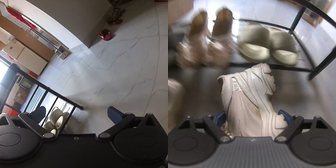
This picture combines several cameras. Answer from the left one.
the cream slippers at (54,120) vs the spot at (84,41) nearer: cream slippers at (54,120)
depth reading for the spot at (21,31) (centimetres): 205.5
the spot at (145,34) vs the spot at (97,42) nearer: spot at (145,34)
